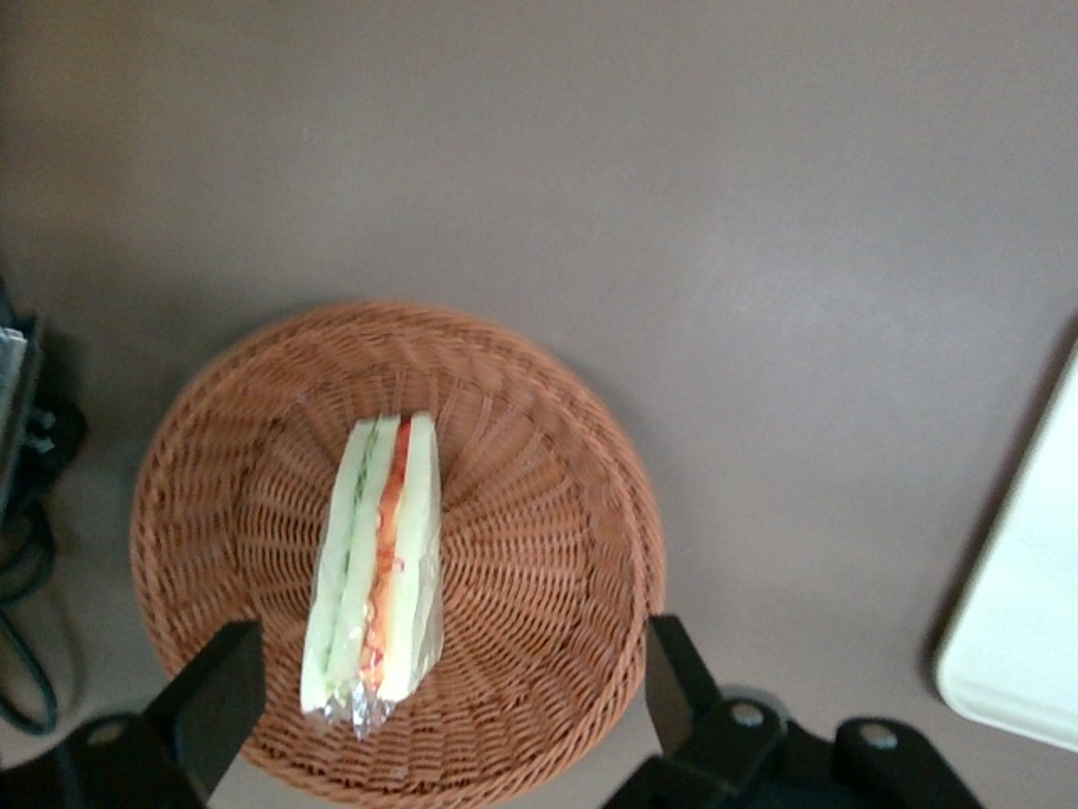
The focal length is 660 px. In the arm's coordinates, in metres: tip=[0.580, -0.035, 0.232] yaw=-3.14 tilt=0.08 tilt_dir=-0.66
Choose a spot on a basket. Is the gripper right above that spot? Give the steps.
Basket: pixel (539, 504)
Spot straight below the gripper: (543, 460)
Error right in the image ≈ -0.002 m
Error up in the image ≈ -0.026 m
Image right, in the arm's axes = (cos(yaw), sin(yaw)) = (cos(-3.14), sin(-3.14)) = (-1.000, -0.002)
Image up, in the arm's axes = (-sin(yaw), cos(yaw)) = (0.002, -1.000)
Move = error right × image right + error up × image up = -0.002 × (-1.000, -0.002) + (-0.026) × (0.002, -1.000) = (0.002, 0.026) m
New position = tip + move = (0.580, -0.035) + (0.002, 0.026) = (0.582, -0.009) m
Distance to move = √(0.002² + 0.026²) = 0.026 m
Lined up (within 0.02 m)? 0.026 ≥ 0.02, so no
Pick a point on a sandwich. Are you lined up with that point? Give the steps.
Sandwich: pixel (376, 565)
Spot straight below the gripper: (543, 460)
Error right in the image ≈ -0.075 m
Error up in the image ≈ -0.036 m
Image right, in the arm's axes = (cos(yaw), sin(yaw)) = (cos(-3.14), sin(-3.14)) = (-1.000, -0.002)
Image up, in the arm's axes = (-sin(yaw), cos(yaw)) = (0.002, -1.000)
Move = error right × image right + error up × image up = -0.075 × (-1.000, -0.002) + (-0.036) × (0.002, -1.000) = (0.075, 0.036) m
New position = tip + move = (0.580, -0.035) + (0.075, 0.036) = (0.655, 0.001) m
Distance to move = √(0.075² + 0.036²) = 0.083 m
Lined up (within 0.02 m)? 0.083 ≥ 0.02, so no
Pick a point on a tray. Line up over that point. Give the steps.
Tray: pixel (1028, 651)
Spot straight below the gripper: (543, 460)
Error right in the image ≈ 0.290 m
Error up in the image ≈ -0.119 m
Image right, in the arm's axes = (cos(yaw), sin(yaw)) = (cos(-3.14), sin(-3.14)) = (-1.000, -0.002)
Image up, in the arm's axes = (-sin(yaw), cos(yaw)) = (0.002, -1.000)
Move = error right × image right + error up × image up = 0.290 × (-1.000, -0.002) + (-0.119) × (0.002, -1.000) = (-0.290, 0.118) m
New position = tip + move = (0.580, -0.035) + (-0.290, 0.118) = (0.290, 0.083) m
Distance to move = √((-0.290)² + 0.118²) = 0.313 m
Already lined up (within 0.02 m)? 0.313 ≥ 0.02, so no
